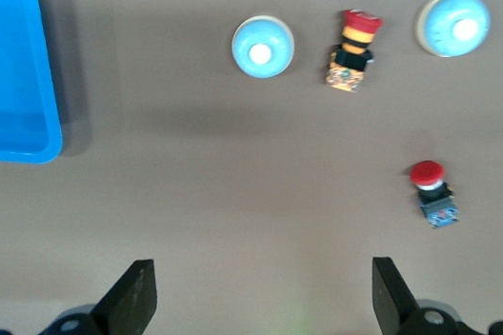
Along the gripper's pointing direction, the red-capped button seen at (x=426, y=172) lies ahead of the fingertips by 25.7 cm.
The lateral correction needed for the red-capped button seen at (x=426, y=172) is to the right.
